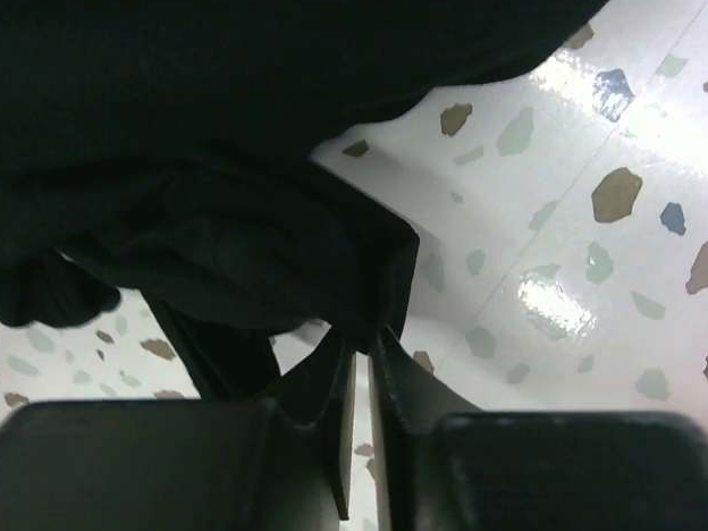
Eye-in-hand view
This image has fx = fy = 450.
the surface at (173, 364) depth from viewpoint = 0.224 metres
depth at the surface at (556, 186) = 0.152 metres
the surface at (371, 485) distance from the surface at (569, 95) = 0.192 metres
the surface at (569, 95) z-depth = 0.142 metres
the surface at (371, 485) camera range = 0.220 metres
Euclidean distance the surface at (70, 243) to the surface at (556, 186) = 0.165 metres
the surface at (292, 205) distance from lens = 0.147 metres
